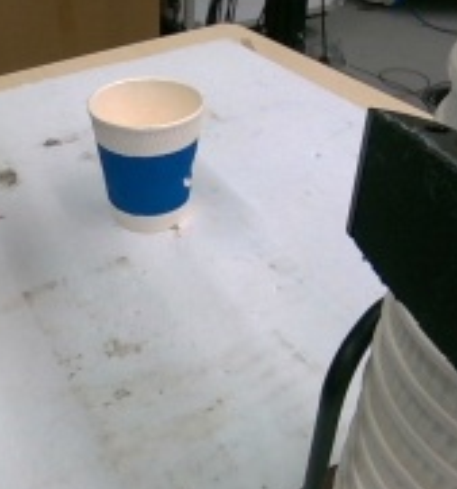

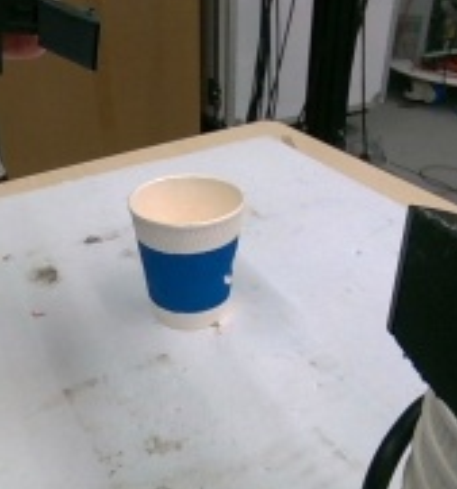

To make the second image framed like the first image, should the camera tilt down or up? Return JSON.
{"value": "down"}
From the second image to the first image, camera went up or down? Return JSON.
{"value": "down"}
